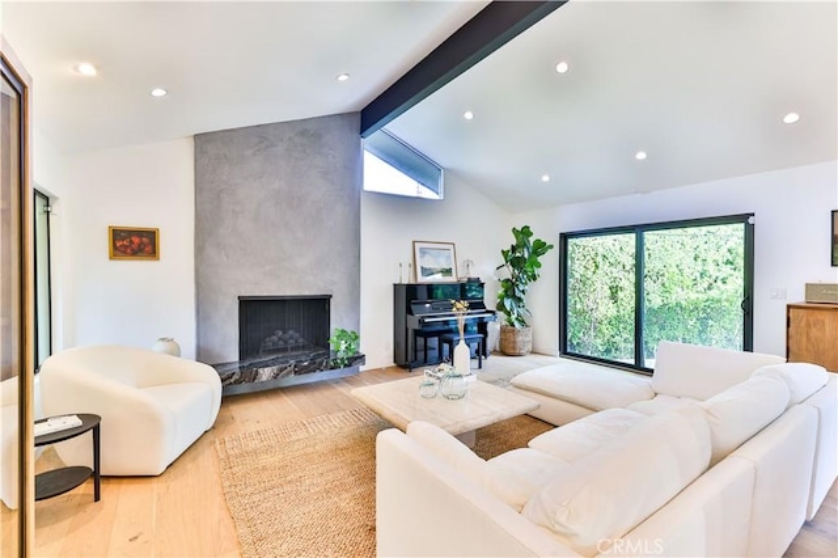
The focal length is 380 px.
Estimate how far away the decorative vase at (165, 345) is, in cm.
380.3
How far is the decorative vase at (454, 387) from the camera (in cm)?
274.9
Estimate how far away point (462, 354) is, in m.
3.104
